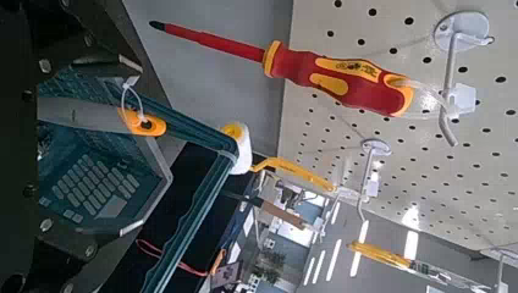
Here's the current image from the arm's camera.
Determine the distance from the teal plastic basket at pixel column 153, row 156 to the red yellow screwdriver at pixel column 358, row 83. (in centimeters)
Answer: 25.2
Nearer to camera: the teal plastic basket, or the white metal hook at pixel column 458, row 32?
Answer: white metal hook
